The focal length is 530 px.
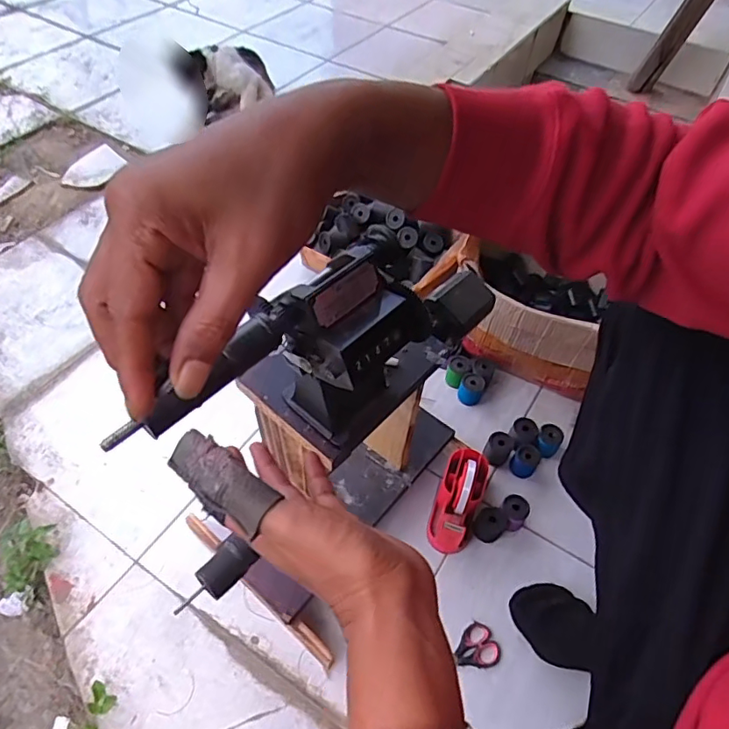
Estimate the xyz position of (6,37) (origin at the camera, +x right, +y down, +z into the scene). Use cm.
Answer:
(-136.7, -125.0, 201.0)

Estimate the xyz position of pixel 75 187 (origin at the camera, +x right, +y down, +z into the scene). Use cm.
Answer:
(-76.9, -47.2, 140.1)

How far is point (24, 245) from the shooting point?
4.099 feet

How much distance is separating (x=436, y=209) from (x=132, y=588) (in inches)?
29.57

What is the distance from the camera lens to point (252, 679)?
0.731 m

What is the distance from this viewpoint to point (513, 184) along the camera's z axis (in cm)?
30.9

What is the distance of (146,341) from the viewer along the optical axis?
23.9 cm

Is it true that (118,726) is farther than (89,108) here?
No

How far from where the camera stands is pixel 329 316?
41.4 cm

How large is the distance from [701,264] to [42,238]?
4.610ft

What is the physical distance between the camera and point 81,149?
60.87 inches

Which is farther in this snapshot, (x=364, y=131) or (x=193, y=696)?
(x=193, y=696)

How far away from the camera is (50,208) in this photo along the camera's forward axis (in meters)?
1.377

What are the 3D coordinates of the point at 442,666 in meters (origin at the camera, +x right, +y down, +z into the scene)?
(0.041, 0.160, 0.279)

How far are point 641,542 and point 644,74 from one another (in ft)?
7.713

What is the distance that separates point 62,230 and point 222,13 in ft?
5.229

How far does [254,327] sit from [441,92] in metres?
0.202

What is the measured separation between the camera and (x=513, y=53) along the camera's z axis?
6.208 feet

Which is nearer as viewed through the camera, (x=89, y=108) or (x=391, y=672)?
(x=391, y=672)

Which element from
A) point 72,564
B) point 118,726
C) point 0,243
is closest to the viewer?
point 118,726

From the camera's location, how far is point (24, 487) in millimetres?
923

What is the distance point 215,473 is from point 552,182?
0.263 m

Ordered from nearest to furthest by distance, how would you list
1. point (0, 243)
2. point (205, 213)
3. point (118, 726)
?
point (205, 213) < point (118, 726) < point (0, 243)
